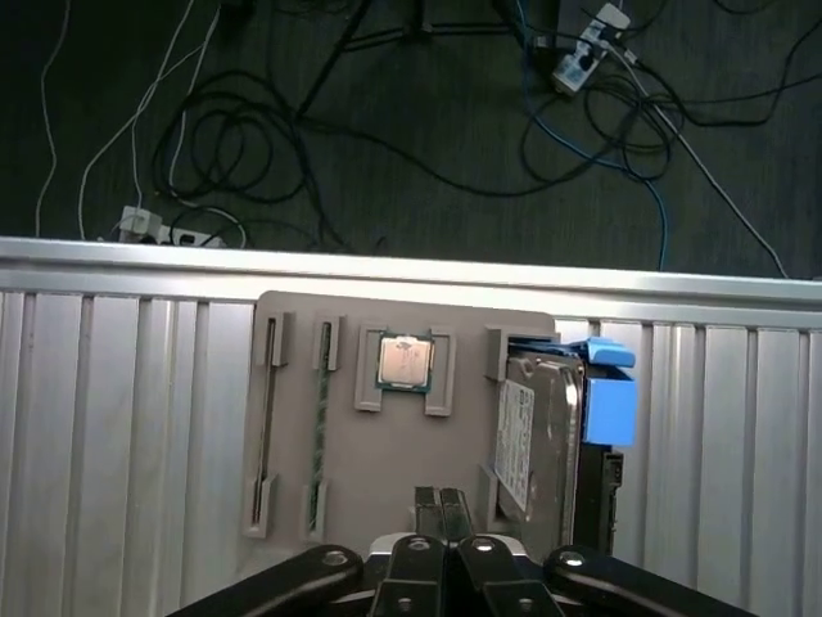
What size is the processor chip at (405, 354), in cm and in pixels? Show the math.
Physical size ≈ 3.6 cm
Edge pixels: (402, 389), (408, 335)
Size in the image = sqrt((408 - 402)^2 + (389 - 335)^2) = 54 px
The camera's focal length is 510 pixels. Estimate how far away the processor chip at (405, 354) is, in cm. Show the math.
Distance = focal length * physical size / size in the image = 510 * 3.6 / 54 = 34.0 cm
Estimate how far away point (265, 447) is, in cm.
33.7
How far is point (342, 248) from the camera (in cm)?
118.6
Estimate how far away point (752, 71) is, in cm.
122.3
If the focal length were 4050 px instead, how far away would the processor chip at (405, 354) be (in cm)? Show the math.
Distance = focal length * physical size / size in the image = 4050 * 3.6 / 54 = 270.0 cm
